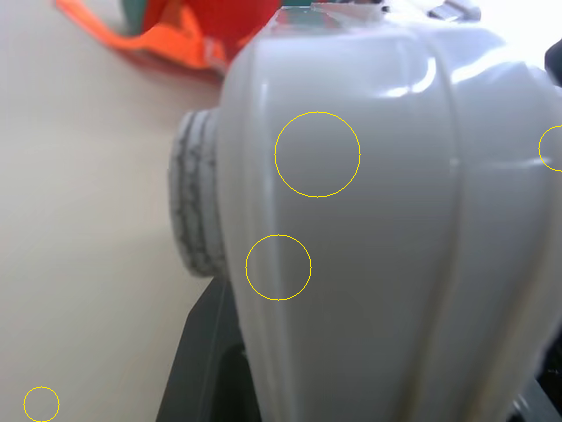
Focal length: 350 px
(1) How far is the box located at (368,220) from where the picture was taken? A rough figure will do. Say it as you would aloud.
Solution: two inches
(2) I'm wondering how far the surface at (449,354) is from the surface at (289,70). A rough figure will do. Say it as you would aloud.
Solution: two inches
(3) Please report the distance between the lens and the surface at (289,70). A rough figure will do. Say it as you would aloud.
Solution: two inches
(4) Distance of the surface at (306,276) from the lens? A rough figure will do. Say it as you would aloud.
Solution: two inches
